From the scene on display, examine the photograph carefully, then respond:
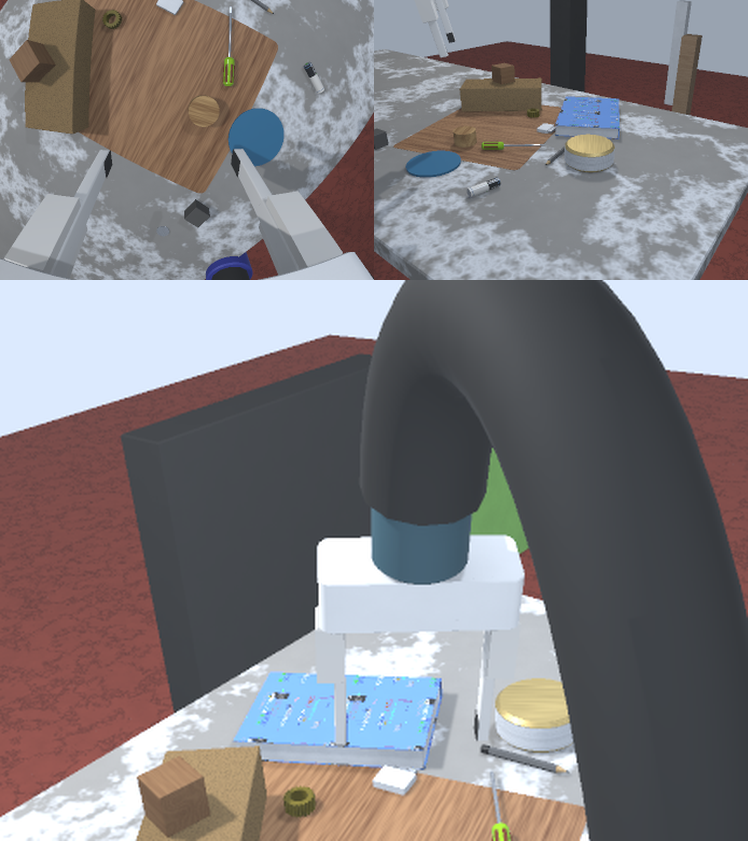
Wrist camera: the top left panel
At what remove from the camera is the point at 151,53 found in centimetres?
30.8

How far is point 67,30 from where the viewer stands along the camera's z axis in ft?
0.807

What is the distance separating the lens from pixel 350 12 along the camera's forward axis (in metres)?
0.291

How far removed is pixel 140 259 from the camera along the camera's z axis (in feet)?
1.302

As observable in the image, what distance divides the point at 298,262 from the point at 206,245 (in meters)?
0.344

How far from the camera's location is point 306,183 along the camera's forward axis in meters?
0.362

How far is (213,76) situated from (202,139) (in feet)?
0.305

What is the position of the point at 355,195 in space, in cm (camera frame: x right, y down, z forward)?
(123.9, 46.5, 135.4)

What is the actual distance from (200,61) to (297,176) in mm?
248

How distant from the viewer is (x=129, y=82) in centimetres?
31.8

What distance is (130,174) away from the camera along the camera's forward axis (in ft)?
1.158

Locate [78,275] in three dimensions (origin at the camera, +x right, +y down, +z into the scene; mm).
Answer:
(-230, 319, 417)

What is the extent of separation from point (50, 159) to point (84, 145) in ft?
0.259

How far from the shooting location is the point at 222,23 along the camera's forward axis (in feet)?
0.979

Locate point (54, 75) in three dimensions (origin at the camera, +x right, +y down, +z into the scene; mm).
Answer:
(-178, -81, 260)

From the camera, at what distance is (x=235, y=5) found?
292 mm
